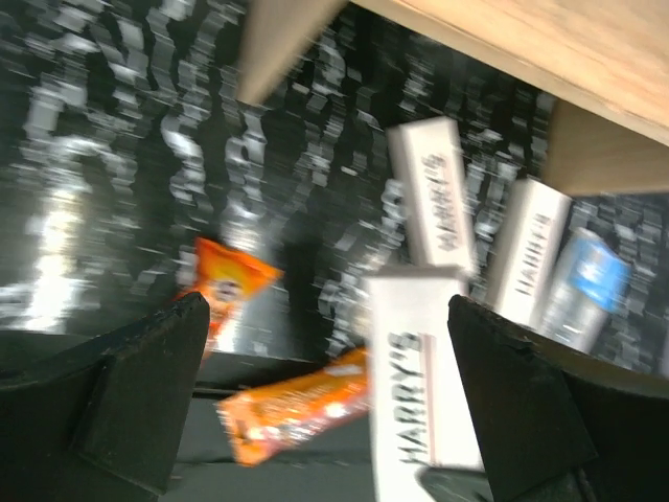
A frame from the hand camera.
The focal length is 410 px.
The lateral shift required before the jaws line up with the box @ [423, 146] is 8.8cm to the right.
The lateral shift required before the jaws line up with the orange packet @ [270, 418] is 6.0cm to the left.
The forward offset of the orange packet @ [270, 418] from the gripper's fingertips along the tool axis is 4.8cm.
